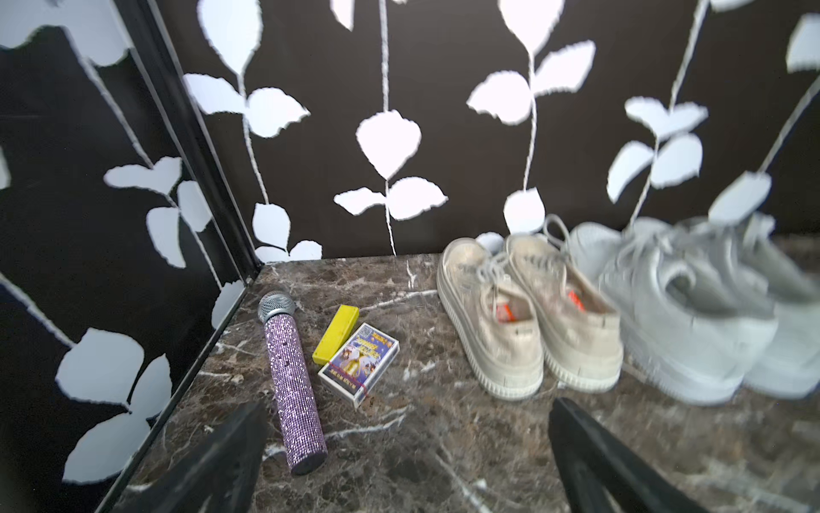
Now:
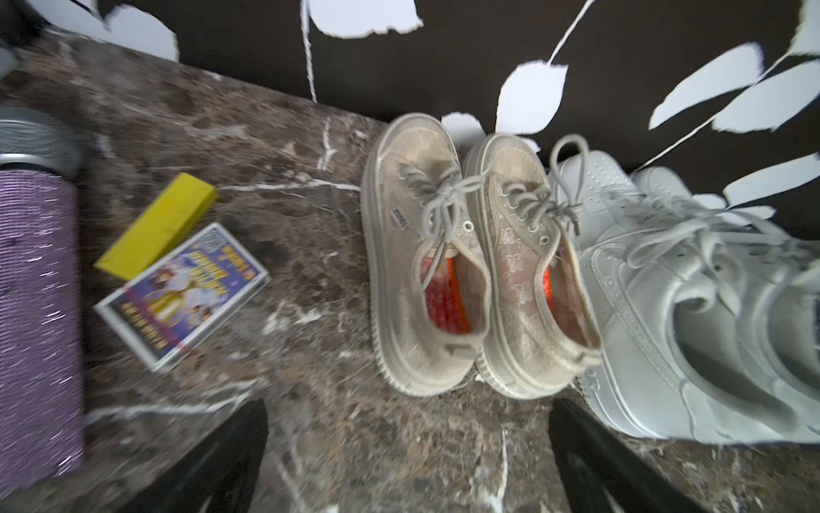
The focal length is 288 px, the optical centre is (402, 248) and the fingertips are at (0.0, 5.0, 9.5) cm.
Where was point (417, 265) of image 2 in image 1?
[484, 301]
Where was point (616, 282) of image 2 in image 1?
[625, 286]
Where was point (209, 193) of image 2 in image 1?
[356, 311]
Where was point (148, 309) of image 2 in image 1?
[343, 370]
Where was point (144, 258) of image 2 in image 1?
[333, 348]
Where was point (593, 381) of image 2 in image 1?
[654, 364]
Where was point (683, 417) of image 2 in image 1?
[712, 349]
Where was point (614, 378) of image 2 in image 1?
[662, 350]
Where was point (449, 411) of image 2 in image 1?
[545, 408]
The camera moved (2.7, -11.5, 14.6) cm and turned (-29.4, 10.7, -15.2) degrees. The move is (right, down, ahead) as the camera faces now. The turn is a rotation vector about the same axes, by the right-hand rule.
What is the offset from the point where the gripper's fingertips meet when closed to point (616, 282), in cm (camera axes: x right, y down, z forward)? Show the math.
Same point in image 1: (625, 286)
Lens distortion: small
Without the rotation = (625, 286) rotated by (29.4, -10.7, 15.2) degrees = (555, 186)
Disparity in y = 186 − 282 = -96 px
Pixels from centre = 186 − 248 = -62 px
Depth = (focal length × move down − pixels from centre × move ahead) ÷ disparity = (288 × (-11.5) − (-62) × 14.6) ÷ (-96) = (-3312 − (-905.2)) ÷ (-96) = -2406.8 ÷ (-96) = 25.1 cm
Right of the camera ≈ 18.8 cm
Down from the camera ≈ 2.8 cm
Offset = (right, down, depth) − fingertips = (18.8, 2.8, 25.1) − (0.0, 5.0, 9.5) = (18.8, -2.2, 15.6) cm
Would the fingertips close on that exact spot? no
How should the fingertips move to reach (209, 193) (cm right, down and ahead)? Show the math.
Same point in image 1: (356, 311)
Lens distortion: small
Without the rotation = (356, 311) rotated by (29.4, -10.7, 15.2) degrees = (300, 136)
Disparity in x = 300 − 209 = 91 px
Pixels from centre = 300 − 402 = -102 px
Depth = (focal length × move right − pixels from centre × move ahead) ÷ disparity = (288 × 2.7 − (-102) × 14.6) ÷ 91 = (777.6 − (-1489.2)) ÷ 91 = 2266.8 ÷ 91 = 24.9 cm
Right of the camera ≈ -16.7 cm
Down from the camera ≈ -4.4 cm
Offset = (right, down, depth) − fingertips = (-16.7, -4.4, 24.9) − (0.0, 5.0, 9.5) = (-16.7, -9.4, 15.4) cm
Would the fingertips close on that exact spot? no
